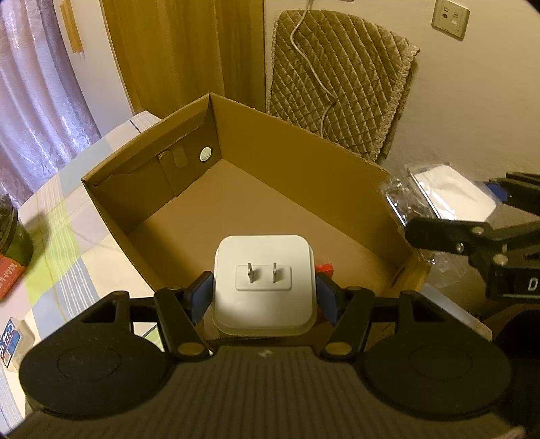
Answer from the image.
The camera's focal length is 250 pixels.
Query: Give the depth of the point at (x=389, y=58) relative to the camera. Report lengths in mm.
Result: around 448 mm
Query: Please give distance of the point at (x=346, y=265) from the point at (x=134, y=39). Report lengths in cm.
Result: around 62.0 cm
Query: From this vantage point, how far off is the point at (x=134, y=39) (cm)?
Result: around 40.9 cm
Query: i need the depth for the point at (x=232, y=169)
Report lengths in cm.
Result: around 40.6 cm
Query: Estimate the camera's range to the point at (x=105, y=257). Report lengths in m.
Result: around 0.317 m
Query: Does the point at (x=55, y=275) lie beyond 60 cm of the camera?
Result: no
